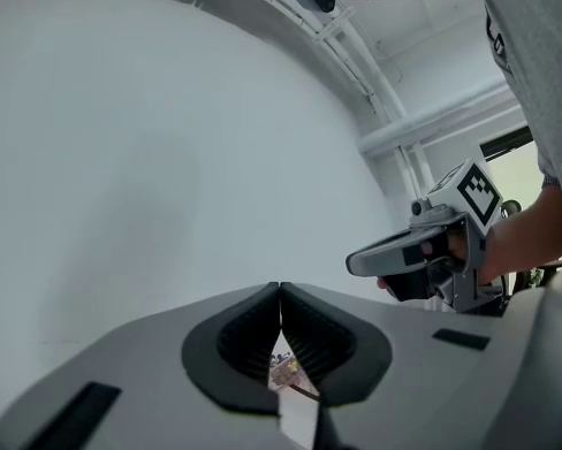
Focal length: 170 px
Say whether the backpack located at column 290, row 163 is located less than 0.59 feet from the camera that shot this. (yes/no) No backpack in view
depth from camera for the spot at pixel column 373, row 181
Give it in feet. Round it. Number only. 5
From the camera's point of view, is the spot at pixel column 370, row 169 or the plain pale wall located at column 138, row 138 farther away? spot at pixel column 370, row 169
